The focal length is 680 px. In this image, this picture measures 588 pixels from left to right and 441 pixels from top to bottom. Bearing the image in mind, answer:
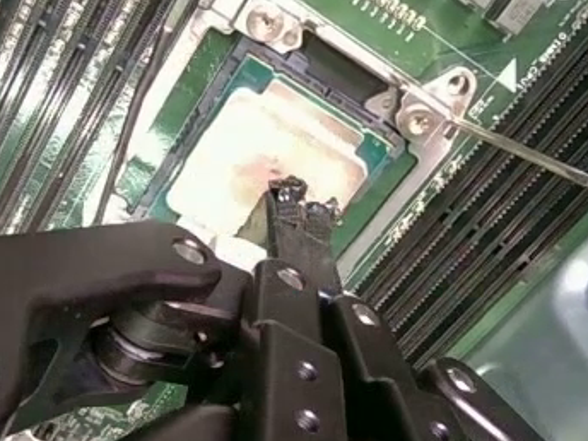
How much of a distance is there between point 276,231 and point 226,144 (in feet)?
0.109

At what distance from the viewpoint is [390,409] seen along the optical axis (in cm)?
10.0

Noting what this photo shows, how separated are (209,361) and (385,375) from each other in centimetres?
2.9

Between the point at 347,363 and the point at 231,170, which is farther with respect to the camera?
the point at 231,170

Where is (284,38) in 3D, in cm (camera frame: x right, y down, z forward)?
(-0.3, -4.4, 16.7)

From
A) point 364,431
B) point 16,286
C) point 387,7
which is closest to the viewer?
point 16,286

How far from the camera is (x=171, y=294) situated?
0.108 m

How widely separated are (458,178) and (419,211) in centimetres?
1.5

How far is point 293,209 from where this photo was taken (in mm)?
163

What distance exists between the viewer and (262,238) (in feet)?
0.521

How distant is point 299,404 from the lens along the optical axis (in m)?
0.086

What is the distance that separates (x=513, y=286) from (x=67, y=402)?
0.147 metres

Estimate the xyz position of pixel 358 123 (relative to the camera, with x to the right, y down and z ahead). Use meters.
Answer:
(0.016, -0.024, 0.177)

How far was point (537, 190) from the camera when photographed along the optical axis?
0.192 metres

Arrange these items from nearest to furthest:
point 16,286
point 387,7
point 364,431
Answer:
point 16,286 < point 364,431 < point 387,7

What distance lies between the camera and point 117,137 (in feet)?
0.574

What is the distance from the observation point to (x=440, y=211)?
191 millimetres

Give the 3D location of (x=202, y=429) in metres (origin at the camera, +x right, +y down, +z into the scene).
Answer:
(-0.011, 0.026, 0.081)

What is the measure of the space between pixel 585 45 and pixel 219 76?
89 mm

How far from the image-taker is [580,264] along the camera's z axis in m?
0.205

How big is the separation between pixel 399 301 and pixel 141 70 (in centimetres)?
10.1

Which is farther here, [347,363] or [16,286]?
[347,363]

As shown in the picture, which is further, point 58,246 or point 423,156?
point 423,156
